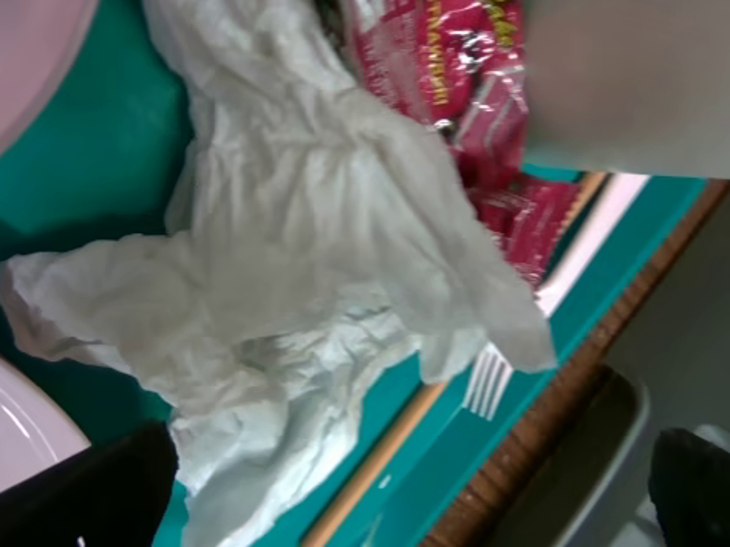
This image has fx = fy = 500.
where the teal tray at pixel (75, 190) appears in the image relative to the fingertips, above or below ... above
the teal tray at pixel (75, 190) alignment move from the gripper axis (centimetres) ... 7.9 to the left; 3.8 up
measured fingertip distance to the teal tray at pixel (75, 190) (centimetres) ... 9.7
